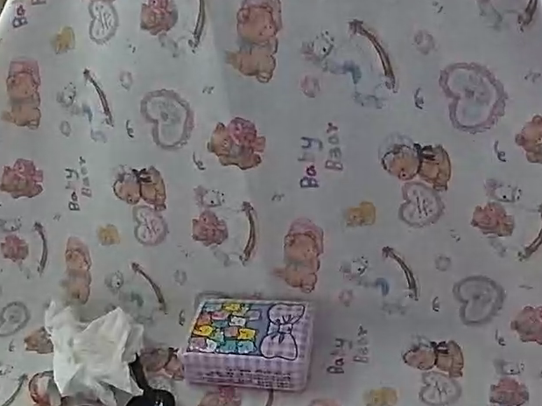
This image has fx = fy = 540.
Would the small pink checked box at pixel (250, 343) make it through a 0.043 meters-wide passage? no
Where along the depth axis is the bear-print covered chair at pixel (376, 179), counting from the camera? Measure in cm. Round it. 29 centimeters
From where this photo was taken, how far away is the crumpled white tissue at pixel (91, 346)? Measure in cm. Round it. 30 centimeters
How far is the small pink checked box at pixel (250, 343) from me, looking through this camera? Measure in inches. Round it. 12 inches
